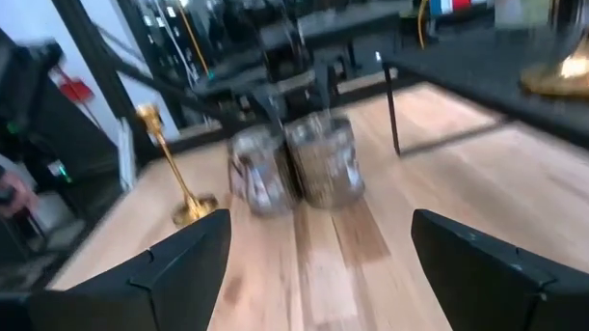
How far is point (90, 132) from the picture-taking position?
308.4cm

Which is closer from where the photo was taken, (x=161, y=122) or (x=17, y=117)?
(x=161, y=122)

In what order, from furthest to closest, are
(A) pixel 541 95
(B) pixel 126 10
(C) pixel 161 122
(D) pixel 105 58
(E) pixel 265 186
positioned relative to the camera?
(B) pixel 126 10 > (D) pixel 105 58 > (C) pixel 161 122 > (E) pixel 265 186 > (A) pixel 541 95

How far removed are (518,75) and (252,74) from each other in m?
0.940

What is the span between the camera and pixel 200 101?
679 millimetres

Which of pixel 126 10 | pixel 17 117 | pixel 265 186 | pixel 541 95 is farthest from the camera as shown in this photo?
pixel 126 10

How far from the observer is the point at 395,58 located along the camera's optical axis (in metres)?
0.357

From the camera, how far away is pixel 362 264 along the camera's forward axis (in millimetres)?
281

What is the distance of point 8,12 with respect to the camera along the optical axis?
110.44 inches

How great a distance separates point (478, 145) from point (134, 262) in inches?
17.37

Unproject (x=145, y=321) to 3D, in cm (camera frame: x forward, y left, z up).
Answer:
(5.6, 2.7, -2.8)

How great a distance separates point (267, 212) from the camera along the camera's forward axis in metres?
0.388

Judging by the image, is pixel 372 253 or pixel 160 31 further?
pixel 160 31

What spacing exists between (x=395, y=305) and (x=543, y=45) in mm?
250

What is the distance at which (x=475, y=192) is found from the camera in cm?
32.6

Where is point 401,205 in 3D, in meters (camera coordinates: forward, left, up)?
(0.342, -0.119, -0.044)

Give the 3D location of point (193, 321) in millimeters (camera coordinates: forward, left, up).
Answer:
(76, 25, -38)

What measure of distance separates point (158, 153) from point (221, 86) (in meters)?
0.391

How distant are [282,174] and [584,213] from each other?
11.41 inches

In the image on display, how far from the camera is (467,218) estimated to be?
0.296 metres

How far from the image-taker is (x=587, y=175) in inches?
11.95

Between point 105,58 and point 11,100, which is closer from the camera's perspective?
point 105,58

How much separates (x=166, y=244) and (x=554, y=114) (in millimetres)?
186
